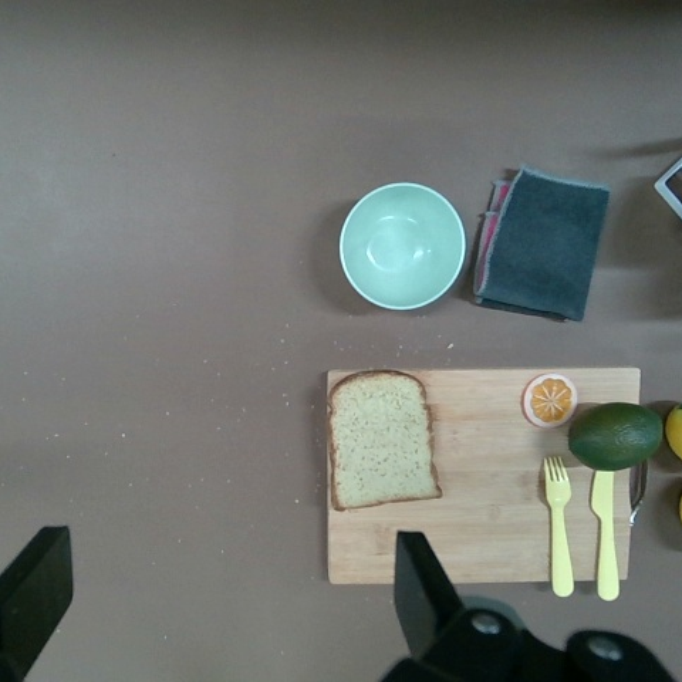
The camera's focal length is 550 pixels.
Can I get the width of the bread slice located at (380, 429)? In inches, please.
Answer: roughly 4.2 inches
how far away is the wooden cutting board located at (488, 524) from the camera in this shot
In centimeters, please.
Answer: roughly 59.1 centimeters
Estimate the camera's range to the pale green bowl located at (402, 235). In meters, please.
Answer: roughly 0.556 meters
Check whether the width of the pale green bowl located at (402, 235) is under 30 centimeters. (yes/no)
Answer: yes
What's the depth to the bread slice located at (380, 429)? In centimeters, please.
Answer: roughly 58.0 centimeters
